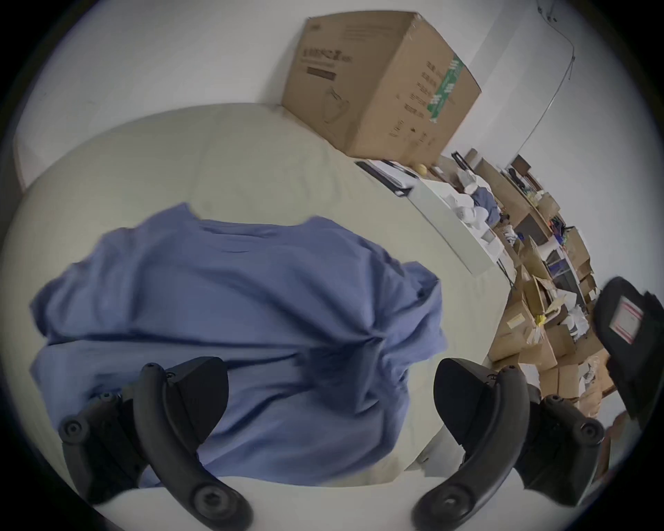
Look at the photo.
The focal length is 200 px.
| the spot at pixel [236, 182] depth (from camera) (centimetres) | 29 |
| camera-to-spot at pixel [332, 416] distance (centimetres) | 14 |
| point-to-point distance the spot at pixel [236, 182]–the spot at pixel [492, 336] (centimetres) | 58 |
| distance camera to the spot at pixel [233, 137] (centimetres) | 39 |
| depth to the spot at pixel [450, 134] (centimetres) | 62 |
| the spot at pixel [492, 336] depth (centimetres) | 30 |
| lens-to-spot at pixel [387, 208] distance (centimetres) | 40 |
| depth at the spot at pixel [285, 186] (centimetres) | 33 |
